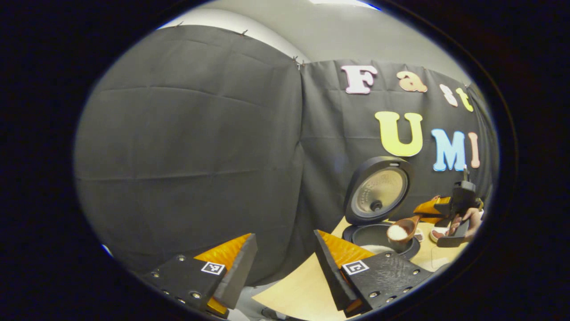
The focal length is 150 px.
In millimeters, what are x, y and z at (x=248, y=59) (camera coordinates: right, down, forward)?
(-222, -707, 646)

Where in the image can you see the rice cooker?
(378, 236)

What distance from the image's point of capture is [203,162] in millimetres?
511

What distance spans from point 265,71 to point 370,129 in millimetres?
809

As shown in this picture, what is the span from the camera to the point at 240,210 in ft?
2.071

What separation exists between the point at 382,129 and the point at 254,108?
792 mm

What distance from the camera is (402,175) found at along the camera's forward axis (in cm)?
34.0

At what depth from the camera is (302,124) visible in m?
1.013

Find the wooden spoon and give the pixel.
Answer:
[398, 229]

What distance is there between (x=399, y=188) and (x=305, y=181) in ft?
2.215

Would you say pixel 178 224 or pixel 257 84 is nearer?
pixel 178 224

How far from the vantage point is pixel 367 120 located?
0.792 meters

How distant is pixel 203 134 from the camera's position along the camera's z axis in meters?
0.504

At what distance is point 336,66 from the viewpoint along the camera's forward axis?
88.6 cm

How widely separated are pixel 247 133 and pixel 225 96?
237 mm

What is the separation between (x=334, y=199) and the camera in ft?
2.980

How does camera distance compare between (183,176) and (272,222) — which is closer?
(183,176)

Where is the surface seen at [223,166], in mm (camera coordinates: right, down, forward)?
(-268, 25, 580)
